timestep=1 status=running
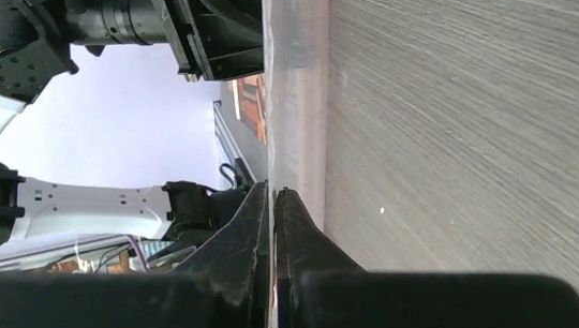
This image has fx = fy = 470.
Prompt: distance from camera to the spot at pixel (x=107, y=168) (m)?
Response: 0.972

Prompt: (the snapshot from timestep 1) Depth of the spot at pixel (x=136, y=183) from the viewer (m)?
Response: 1.014

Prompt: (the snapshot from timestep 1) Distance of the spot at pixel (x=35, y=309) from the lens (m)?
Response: 0.032

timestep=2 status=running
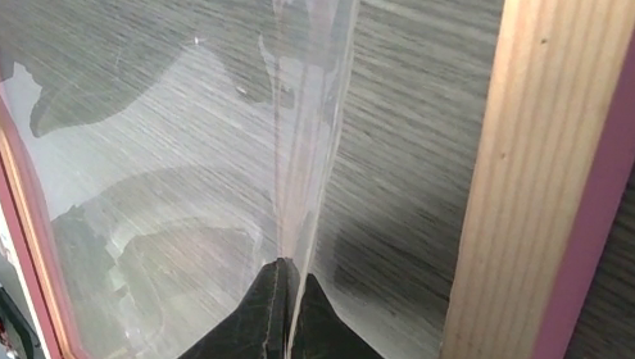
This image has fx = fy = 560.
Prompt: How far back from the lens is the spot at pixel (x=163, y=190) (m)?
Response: 0.204

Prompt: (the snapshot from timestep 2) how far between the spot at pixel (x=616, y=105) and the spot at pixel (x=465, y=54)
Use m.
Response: 0.028

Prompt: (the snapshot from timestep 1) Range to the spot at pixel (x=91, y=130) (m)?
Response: 0.914

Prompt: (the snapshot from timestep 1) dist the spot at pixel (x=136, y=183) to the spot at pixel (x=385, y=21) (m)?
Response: 0.836

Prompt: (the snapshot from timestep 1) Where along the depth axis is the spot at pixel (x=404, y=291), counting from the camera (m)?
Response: 0.034

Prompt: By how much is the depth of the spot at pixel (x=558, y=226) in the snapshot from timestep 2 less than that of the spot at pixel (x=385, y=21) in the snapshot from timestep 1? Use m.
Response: 0.200

